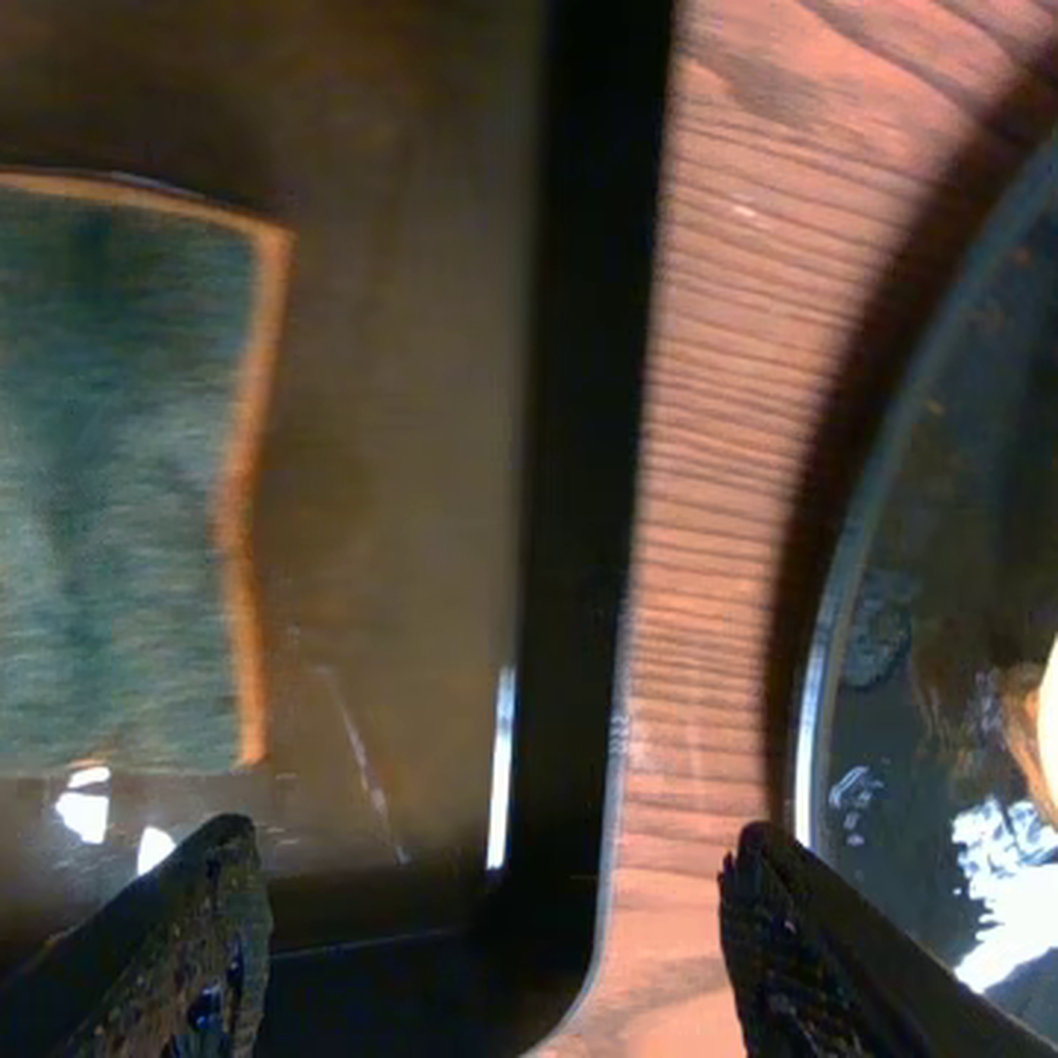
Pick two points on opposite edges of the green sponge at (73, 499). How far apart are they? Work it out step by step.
Physical size ≈ 9.0 cm
Opposite edges: (59, 773), (91, 181)
Size in the image = √((91 − 59)² + (773 − 181)²) = 593 px
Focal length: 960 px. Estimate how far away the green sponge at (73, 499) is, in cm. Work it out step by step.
Distance from the camera = focal length × physical size / size in the image = 960 × 9.0 / 593 = 14.6 cm
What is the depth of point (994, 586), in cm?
23.2
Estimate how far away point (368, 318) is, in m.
0.173
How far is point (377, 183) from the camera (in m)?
0.168
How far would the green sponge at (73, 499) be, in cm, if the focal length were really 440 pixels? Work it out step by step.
Distance from the camera = focal length × physical size / size in the image = 440 × 9.0 / 593 = 6.7 cm
